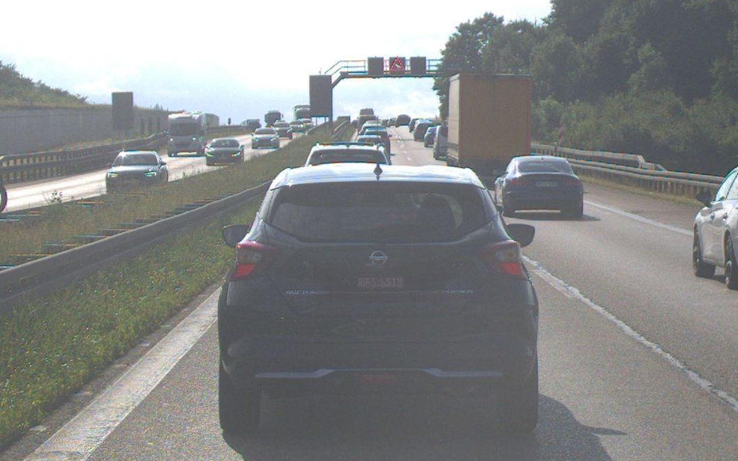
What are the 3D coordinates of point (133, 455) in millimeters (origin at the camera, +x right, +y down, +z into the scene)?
(-1204, 1146, 12207)

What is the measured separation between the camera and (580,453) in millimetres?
12265

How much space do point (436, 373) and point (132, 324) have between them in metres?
6.73

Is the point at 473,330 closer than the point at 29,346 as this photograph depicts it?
Yes

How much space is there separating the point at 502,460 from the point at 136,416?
9.45 ft

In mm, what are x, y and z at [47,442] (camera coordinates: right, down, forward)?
(-1703, 1114, 12642)

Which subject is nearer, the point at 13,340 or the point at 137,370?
the point at 13,340

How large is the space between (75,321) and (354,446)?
151 inches

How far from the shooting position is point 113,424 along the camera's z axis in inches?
533

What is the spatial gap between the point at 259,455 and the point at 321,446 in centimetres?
45

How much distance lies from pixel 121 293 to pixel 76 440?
7133 mm

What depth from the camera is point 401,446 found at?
41.2ft

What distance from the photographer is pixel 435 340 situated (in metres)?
12.3

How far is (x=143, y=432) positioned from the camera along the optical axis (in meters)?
13.2

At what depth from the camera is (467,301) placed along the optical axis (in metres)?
12.3

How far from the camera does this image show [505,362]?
12.3m

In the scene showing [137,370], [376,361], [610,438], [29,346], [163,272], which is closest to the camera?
[376,361]

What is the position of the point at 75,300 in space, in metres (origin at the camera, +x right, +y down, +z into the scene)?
(-2.02, 0.48, 16.46)

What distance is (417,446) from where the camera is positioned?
12596 mm

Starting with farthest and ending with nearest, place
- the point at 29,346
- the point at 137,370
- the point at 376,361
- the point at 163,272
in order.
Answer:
the point at 163,272 → the point at 137,370 → the point at 29,346 → the point at 376,361

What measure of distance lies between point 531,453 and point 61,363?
13.7ft

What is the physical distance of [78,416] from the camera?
548 inches

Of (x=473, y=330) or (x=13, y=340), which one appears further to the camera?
(x=13, y=340)
